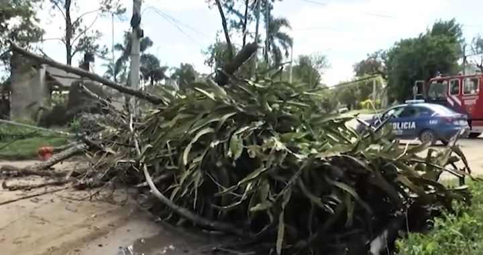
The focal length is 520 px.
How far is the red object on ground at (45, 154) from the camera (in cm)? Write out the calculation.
Endpoints: (37, 152), (53, 152)
Actual size ~ 28.9 cm
Size in pixels = 53 - 37 = 16 px
Distance = focal length * actual size / size in pixels = 520 * 28.9 / 16 = 939.2 cm
